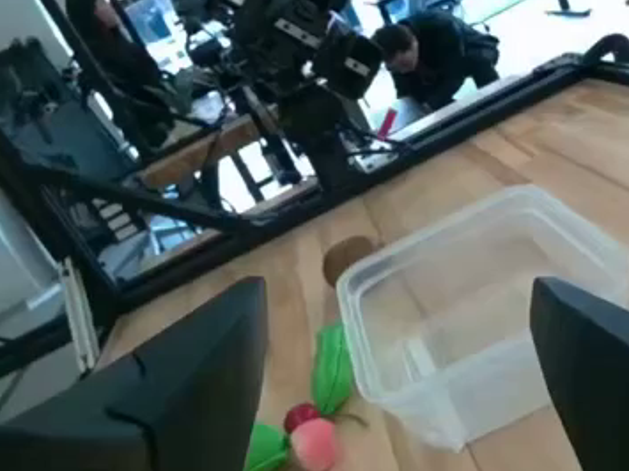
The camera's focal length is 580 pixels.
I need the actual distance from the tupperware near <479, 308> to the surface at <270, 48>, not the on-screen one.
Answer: 331 mm or so.
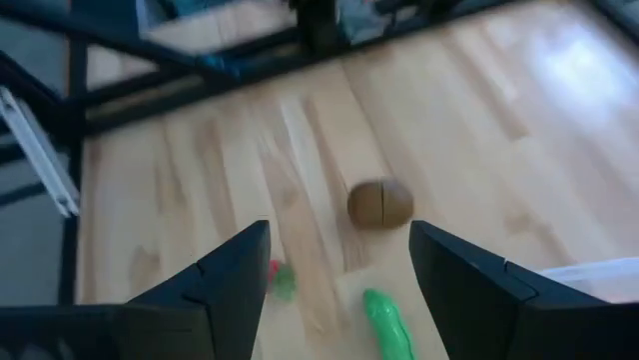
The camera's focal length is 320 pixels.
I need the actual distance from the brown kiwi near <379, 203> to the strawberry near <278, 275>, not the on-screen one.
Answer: 123 mm or so.
